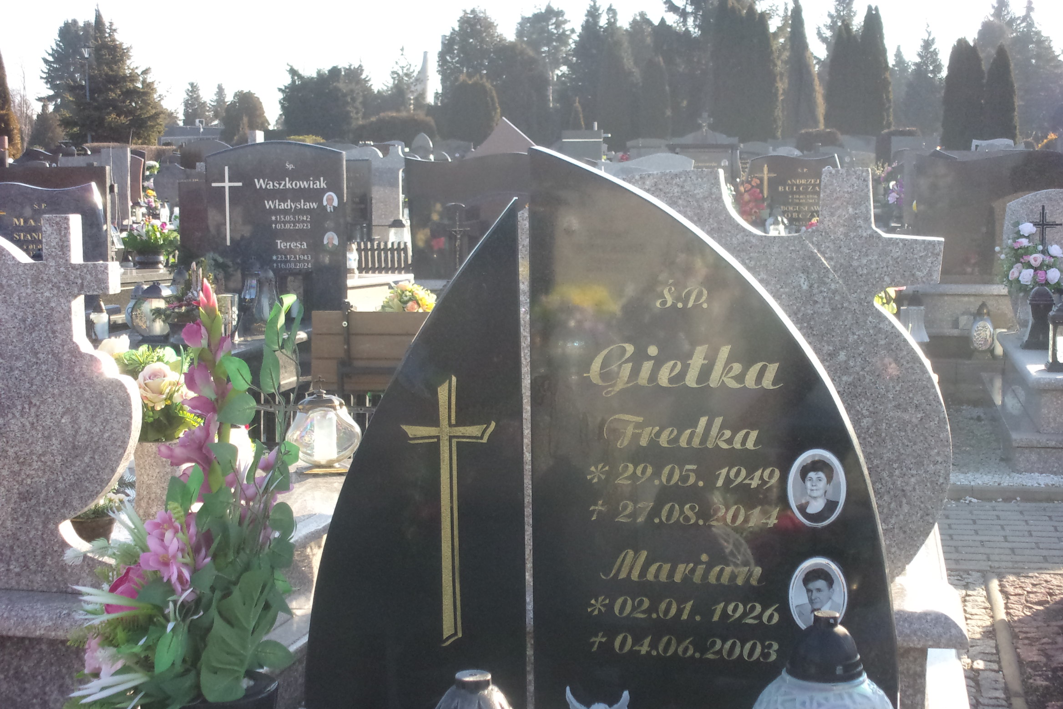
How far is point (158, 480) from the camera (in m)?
4.67
